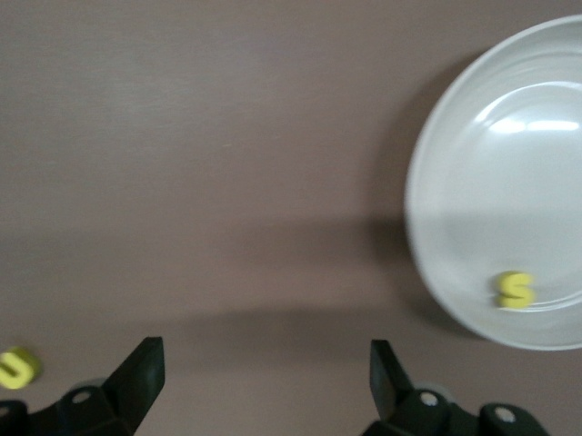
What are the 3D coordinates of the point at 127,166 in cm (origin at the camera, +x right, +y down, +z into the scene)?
(-10.7, -3.4, 22.5)

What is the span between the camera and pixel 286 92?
0.219 m

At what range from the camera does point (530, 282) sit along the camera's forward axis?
0.235 meters

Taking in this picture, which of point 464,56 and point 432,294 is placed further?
point 432,294

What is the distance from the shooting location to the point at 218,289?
0.787ft

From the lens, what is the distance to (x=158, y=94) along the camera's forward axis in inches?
8.60

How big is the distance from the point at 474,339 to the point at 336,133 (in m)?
0.174

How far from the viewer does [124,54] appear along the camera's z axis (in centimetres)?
21.4

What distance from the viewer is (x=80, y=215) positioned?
0.230 metres

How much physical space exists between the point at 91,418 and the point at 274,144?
0.171 metres

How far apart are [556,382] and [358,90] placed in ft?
0.827

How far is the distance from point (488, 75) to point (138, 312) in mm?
270

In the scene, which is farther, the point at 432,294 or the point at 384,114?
the point at 432,294

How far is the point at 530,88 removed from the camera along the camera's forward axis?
21.4 centimetres

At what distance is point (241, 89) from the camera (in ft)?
0.718

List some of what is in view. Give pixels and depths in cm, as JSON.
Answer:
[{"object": "beige plate", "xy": [427, 164], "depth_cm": 21.0}]

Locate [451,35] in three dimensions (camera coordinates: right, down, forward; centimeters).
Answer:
(9.7, -11.3, 21.5)
